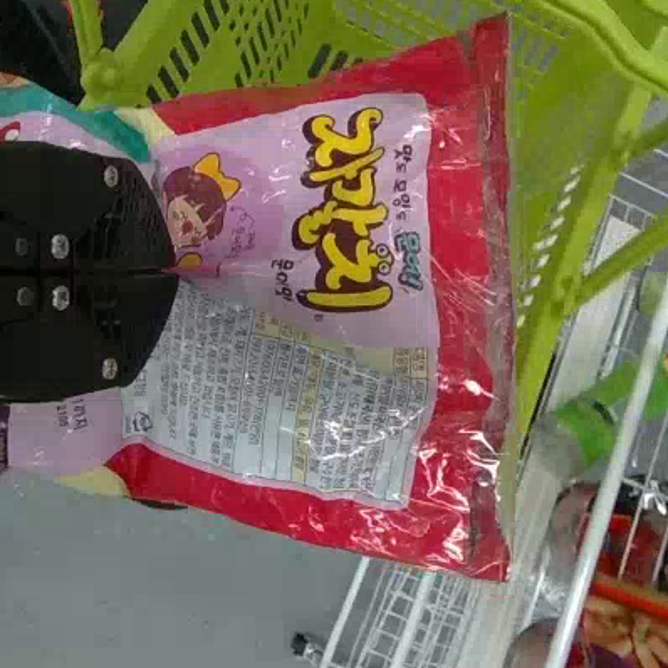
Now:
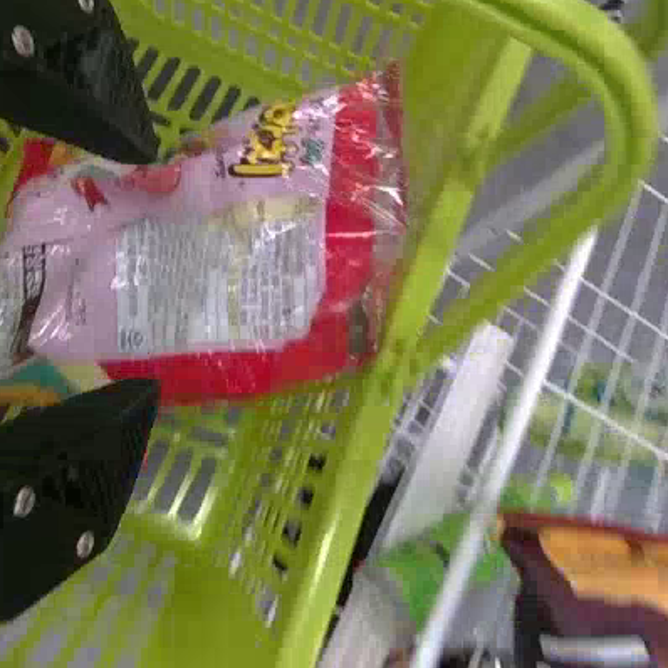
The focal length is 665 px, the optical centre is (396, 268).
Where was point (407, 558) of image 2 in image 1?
[571, 411]
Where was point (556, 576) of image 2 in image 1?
out of view
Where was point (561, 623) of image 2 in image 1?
out of view
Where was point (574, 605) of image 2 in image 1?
out of view
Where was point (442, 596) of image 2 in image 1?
[626, 418]
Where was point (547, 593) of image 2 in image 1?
out of view
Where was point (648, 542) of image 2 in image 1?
out of view
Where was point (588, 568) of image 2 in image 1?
out of view
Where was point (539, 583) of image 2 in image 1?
out of view
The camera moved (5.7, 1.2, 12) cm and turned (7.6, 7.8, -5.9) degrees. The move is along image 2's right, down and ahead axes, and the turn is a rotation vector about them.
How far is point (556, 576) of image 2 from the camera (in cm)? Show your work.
In image 1: out of view, so can't triangulate
Estimated depth ≈ 28.5 cm
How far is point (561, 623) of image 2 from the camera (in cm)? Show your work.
In image 1: out of view, so can't triangulate
Estimated depth ≈ 27.0 cm
